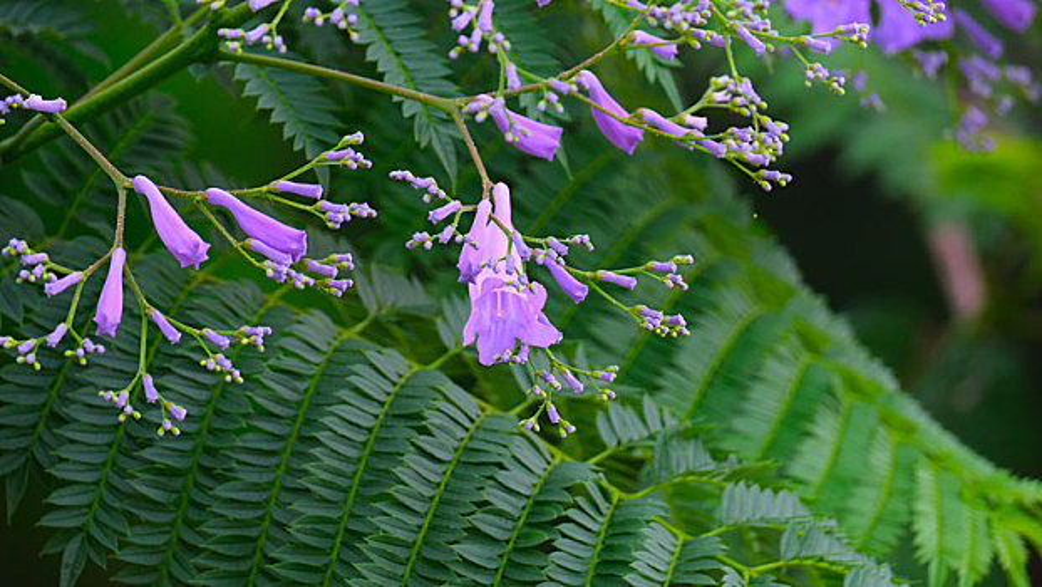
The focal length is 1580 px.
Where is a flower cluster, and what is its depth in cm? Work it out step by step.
Pixel: (526, 297)
Edge pixels: (392, 173), (617, 368)
Span in the image = √((617 - 392)² + (368 - 173)²) = 298 px
True span ≈ 10.5 cm
Distance = focal length × true span / span in the image = 1580 × 10.5 / 298 = 55.7 cm
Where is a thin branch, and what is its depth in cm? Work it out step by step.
Pixel: (339, 76)
Edge pixels: (221, 51), (453, 104)
Span in the image = √((453 - 221)² + (104 - 51)²) = 238 px
True span ≈ 8.5 cm
Distance = focal length × true span / span in the image = 1580 × 8.5 / 238 = 56.4 cm
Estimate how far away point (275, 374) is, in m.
0.655
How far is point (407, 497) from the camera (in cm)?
63.2
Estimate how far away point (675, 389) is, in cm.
79.9
